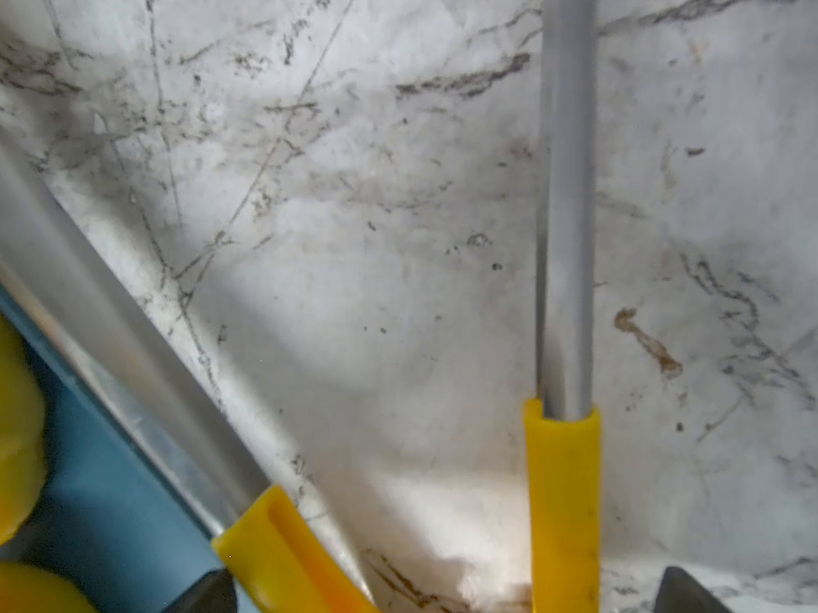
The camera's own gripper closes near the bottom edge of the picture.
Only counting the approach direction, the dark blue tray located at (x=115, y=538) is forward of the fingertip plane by 2.4 cm.
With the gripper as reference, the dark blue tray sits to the left.
